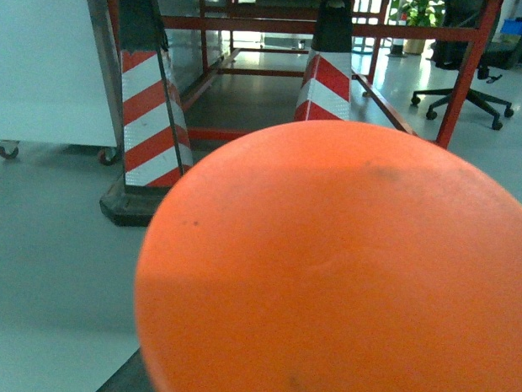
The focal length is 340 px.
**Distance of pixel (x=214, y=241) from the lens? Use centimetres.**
8.0 centimetres

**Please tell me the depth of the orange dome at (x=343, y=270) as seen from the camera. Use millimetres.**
71 millimetres

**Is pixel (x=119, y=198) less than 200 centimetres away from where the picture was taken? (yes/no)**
yes

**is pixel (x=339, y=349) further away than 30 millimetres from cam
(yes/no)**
yes

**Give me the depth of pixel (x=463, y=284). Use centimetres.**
6.9 centimetres

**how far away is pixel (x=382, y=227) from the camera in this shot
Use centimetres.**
7.7 centimetres

